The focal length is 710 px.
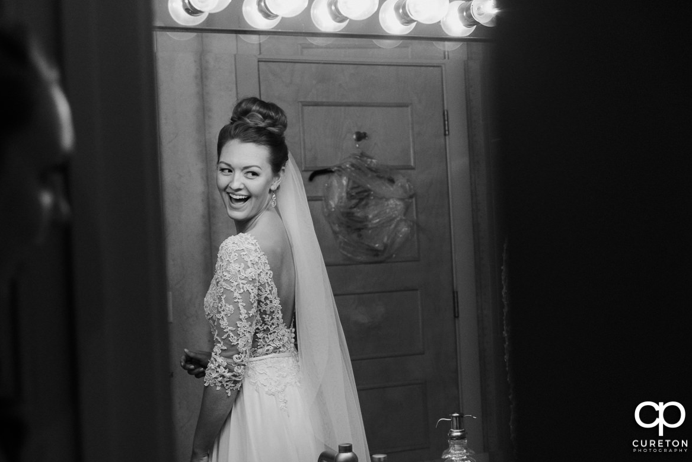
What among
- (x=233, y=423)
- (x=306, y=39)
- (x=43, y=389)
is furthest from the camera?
(x=306, y=39)

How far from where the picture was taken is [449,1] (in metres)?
1.53

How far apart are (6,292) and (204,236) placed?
0.87 meters

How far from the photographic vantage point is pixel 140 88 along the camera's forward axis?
26.1 inches

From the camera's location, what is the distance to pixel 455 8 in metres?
1.53

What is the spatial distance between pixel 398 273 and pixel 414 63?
0.48 metres

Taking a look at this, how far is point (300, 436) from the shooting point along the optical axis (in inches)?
48.2

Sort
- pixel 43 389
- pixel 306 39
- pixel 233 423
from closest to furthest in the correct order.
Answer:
pixel 43 389 → pixel 233 423 → pixel 306 39

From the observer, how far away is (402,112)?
1.63m

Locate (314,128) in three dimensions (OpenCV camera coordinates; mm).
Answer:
(-69, -224, 1551)

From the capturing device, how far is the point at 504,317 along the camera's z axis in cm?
111

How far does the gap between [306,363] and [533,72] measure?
0.70m

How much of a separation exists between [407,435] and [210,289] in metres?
0.57

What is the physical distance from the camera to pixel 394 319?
1628 millimetres

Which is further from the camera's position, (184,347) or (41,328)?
(184,347)

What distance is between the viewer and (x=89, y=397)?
0.63m

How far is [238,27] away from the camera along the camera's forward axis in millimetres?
1366

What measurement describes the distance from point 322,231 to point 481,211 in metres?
0.39

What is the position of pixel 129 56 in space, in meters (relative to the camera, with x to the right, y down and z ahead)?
(-0.20, -0.16, 0.66)

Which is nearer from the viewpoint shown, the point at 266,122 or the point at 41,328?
the point at 41,328

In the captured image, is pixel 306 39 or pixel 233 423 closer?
pixel 233 423

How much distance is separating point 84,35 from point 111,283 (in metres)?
0.23

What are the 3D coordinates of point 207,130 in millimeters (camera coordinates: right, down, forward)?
(-288, -210, 1475)
